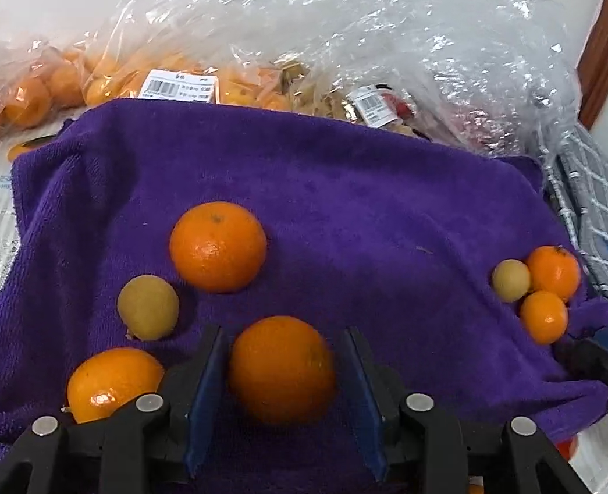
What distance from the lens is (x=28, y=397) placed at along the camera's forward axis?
8.2cm

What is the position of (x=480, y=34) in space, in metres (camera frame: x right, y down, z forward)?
(0.164, -0.191, 0.254)

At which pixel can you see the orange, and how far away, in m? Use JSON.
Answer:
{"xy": [283, 368], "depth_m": 0.102}

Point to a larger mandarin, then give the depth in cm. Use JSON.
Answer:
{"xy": [218, 246], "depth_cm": 14.0}

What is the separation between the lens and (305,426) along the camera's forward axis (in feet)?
0.41

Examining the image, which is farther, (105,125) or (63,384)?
(105,125)

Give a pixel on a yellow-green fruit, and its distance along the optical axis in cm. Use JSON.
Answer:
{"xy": [147, 306], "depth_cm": 12.2}

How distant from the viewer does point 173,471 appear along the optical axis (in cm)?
6.2

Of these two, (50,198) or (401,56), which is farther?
(401,56)

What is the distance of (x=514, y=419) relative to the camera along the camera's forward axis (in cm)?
6.7

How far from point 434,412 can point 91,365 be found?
0.10 meters

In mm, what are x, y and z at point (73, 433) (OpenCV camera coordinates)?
(-53, 44, 63)

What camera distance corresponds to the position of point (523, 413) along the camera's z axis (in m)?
0.14

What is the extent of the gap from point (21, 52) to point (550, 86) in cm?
45.9

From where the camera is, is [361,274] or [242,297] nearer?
[242,297]

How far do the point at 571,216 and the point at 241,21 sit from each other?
346 millimetres

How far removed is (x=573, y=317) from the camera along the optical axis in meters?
0.19

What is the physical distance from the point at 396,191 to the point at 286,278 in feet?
0.39

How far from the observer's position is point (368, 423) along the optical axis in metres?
0.08

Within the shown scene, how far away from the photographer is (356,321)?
6.50 inches
